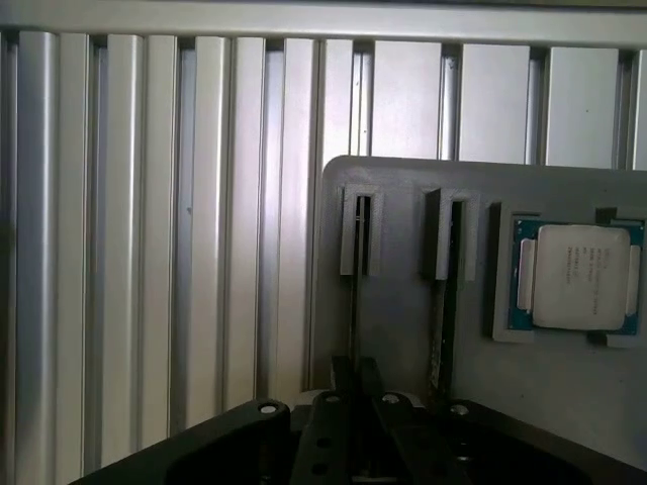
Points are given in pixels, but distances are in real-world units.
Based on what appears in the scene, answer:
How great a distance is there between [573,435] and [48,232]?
0.828 feet

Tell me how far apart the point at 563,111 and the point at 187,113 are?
0.169 metres

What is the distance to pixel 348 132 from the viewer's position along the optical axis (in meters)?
0.177

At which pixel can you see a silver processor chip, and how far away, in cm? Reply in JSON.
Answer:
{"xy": [581, 276], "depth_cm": 15.6}

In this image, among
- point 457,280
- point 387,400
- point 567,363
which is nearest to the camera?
point 387,400

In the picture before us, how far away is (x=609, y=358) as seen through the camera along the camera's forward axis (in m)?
0.170

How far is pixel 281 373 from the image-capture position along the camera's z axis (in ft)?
0.590

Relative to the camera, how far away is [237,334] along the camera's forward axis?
0.181 metres

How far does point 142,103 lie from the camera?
0.180m

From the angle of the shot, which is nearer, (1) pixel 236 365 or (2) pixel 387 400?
(2) pixel 387 400

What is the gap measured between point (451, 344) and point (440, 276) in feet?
0.100

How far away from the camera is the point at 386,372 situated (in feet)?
0.563

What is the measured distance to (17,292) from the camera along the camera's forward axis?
7.16 inches

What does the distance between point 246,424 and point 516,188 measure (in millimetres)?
143

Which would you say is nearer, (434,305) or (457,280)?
(457,280)

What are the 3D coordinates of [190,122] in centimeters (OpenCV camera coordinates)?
(-6.0, -5.7, 18.1)

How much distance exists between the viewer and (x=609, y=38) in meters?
0.175

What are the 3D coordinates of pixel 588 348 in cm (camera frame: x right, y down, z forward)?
(11.5, 4.4, 17.0)
